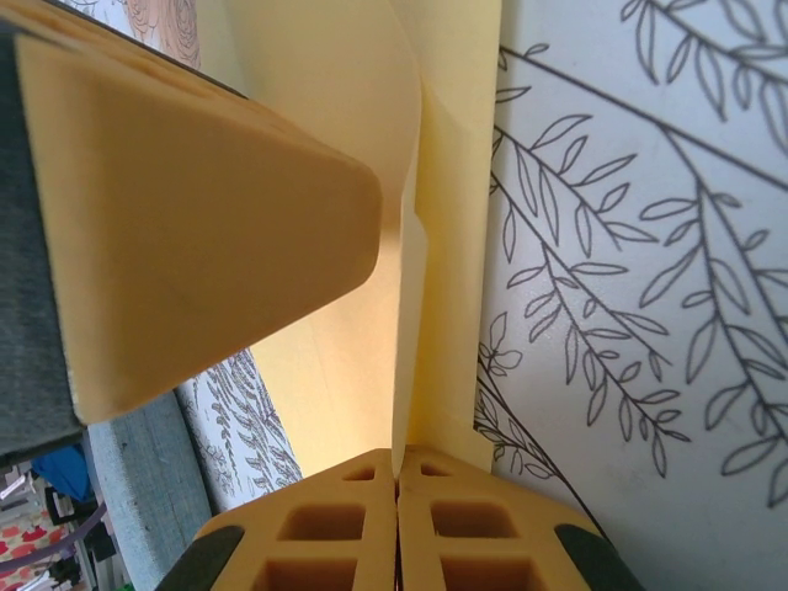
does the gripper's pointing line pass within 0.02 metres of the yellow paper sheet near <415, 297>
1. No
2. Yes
1
